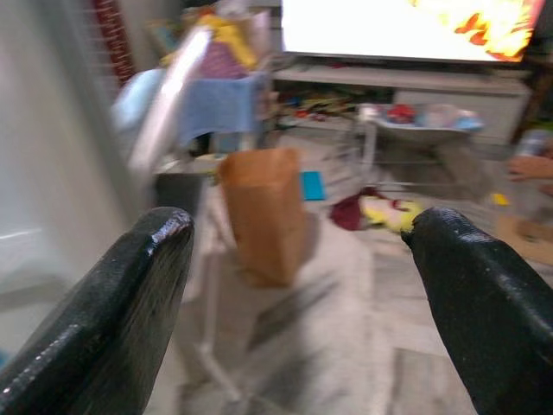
- What is the direct line distance between the point at (x=407, y=386) and the point at (x=523, y=175), in cm? Number only.
= 69.2
- So how far away from us is the point at (x=9, y=239) in this picture, in cm? Number only.
= 31.0
- Find the distance between the point at (x=106, y=133) and the point at (x=486, y=307). (in cm) Number only.
= 32.2
- Give me the range from the camera to the point at (x=407, y=386). (in cm) Number only.
= 83.5
- Distance of the point at (x=285, y=175) from the lens, in cm? Number only.
= 92.0
